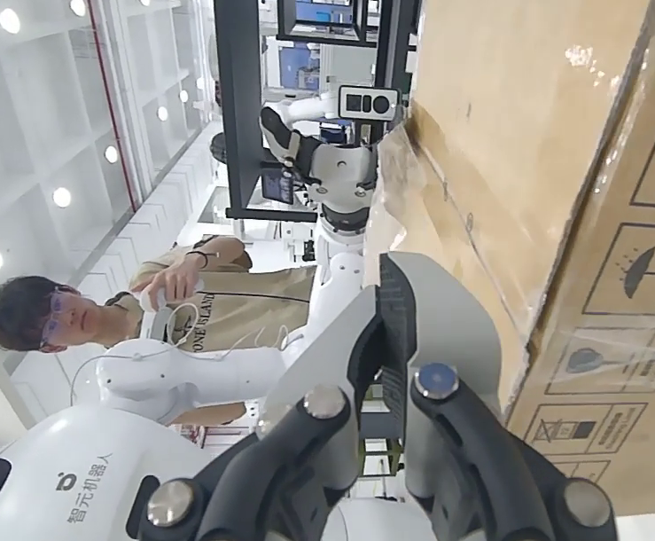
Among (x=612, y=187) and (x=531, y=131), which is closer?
(x=612, y=187)

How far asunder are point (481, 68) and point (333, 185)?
274 millimetres

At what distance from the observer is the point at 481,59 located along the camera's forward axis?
197mm

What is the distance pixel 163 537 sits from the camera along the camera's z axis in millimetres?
68

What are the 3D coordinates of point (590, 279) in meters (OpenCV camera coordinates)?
(0.084, 0.004, 0.127)

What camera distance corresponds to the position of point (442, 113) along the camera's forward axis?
26.1 centimetres

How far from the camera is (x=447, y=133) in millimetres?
251

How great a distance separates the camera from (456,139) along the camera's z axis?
9.15 inches

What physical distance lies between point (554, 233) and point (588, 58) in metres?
0.05

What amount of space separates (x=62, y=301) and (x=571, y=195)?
1271 mm

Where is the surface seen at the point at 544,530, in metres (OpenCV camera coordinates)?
(0.031, 0.038, 0.057)

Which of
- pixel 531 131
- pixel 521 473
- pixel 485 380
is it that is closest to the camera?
pixel 521 473

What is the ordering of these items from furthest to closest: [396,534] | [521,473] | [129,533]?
1. [396,534]
2. [129,533]
3. [521,473]

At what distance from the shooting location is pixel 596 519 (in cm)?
5.9

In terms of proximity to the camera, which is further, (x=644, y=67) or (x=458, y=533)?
(x=644, y=67)

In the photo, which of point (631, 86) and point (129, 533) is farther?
point (129, 533)

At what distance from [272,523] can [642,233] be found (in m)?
0.12

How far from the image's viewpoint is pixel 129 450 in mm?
501

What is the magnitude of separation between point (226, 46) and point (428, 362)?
87.7cm

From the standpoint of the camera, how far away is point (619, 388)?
0.512ft

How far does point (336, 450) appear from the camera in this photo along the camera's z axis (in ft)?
0.26

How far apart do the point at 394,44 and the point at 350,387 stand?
0.87 meters

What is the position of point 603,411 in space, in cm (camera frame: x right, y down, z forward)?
(11.4, 6.1, 16.4)
